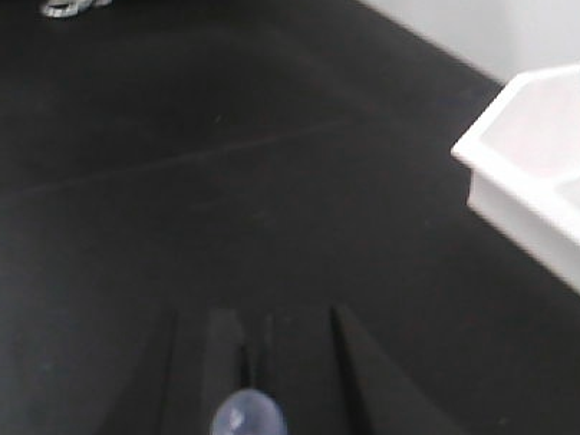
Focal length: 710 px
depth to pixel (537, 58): 766 mm
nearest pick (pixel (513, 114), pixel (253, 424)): pixel (253, 424)
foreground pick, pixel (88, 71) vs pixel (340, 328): pixel (340, 328)
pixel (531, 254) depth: 564 mm
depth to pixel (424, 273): 533 mm
